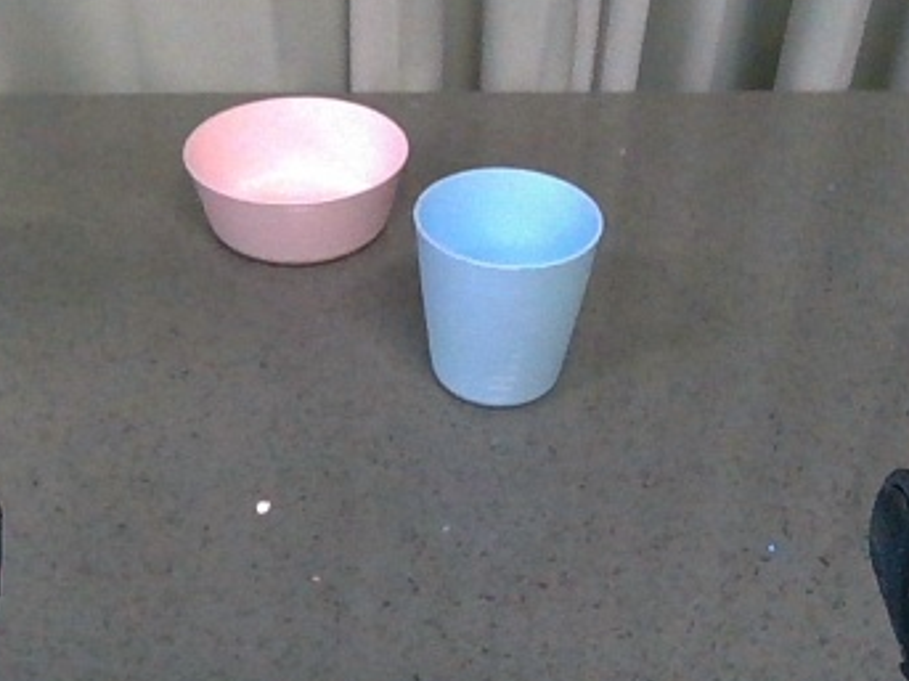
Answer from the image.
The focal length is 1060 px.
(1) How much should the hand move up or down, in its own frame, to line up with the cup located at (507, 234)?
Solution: The gripper should go 6 in down.
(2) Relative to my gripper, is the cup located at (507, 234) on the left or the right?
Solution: Right, I think.
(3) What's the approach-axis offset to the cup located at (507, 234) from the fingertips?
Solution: Around 14 in to go.
